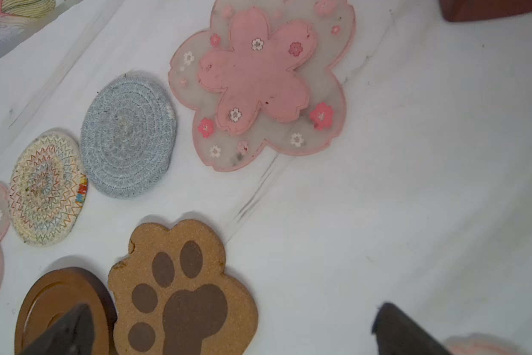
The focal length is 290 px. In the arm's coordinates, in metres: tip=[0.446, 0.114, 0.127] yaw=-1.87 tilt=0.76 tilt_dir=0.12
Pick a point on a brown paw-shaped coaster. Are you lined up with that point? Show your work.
Brown paw-shaped coaster: at (188, 315)
Where the gripper would land, going straight down: (287, 270)
Offset right in the picture: about -0.073 m
Offset up in the picture: about -0.032 m
Picture right, in the arm's axes = (cos(yaw), sin(yaw)) = (cos(-1.87), sin(-1.87)) = (-0.295, -0.956)
Picture up, in the arm's axes = (-sin(yaw), cos(yaw)) = (0.956, -0.295)
Move = offset right * picture right + offset up * picture up = -0.073 * (-0.295, -0.956) + (-0.032) * (0.956, -0.295) = (-0.009, 0.079) m
New position = tip + move = (0.446, 0.114) + (-0.009, 0.079) = (0.437, 0.193) m
Length of the move = sqrt((-0.009)^2 + 0.079^2) = 0.080 m
Lined up (within 0.02 m)? 0.080 >= 0.02, so no
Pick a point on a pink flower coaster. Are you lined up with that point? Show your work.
Pink flower coaster: at (251, 70)
Where the gripper would land, going straight down: (287, 270)
Offset right in the picture: about -0.021 m
Offset up in the picture: about 0.140 m
Picture right, in the arm's axes = (cos(yaw), sin(yaw)) = (cos(-1.87), sin(-1.87)) = (-0.295, -0.956)
Picture up, in the arm's axes = (-sin(yaw), cos(yaw)) = (0.956, -0.295)
Move = offset right * picture right + offset up * picture up = -0.021 * (-0.295, -0.956) + 0.140 * (0.956, -0.295) = (0.140, -0.021) m
New position = tip + move = (0.446, 0.114) + (0.140, -0.021) = (0.586, 0.093) m
Length of the move = sqrt(0.140^2 + (-0.021)^2) = 0.142 m
Lined up (within 0.02 m)? 0.142 >= 0.02, so no
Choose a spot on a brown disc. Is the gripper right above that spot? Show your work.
Brown disc: at (63, 288)
Where the gripper would land, going straight down: (287, 270)
Offset right in the picture: about -0.194 m
Offset up in the picture: about -0.022 m
Picture right, in the arm's axes = (cos(yaw), sin(yaw)) = (cos(-1.87), sin(-1.87)) = (-0.295, -0.956)
Picture up, in the arm's axes = (-sin(yaw), cos(yaw)) = (0.956, -0.295)
Move = offset right * picture right + offset up * picture up = -0.194 * (-0.295, -0.956) + (-0.022) * (0.956, -0.295) = (0.036, 0.192) m
New position = tip + move = (0.446, 0.114) + (0.036, 0.192) = (0.482, 0.306) m
Length of the move = sqrt(0.036^2 + 0.192^2) = 0.195 m
Lined up (within 0.02 m)? 0.195 >= 0.02, so no
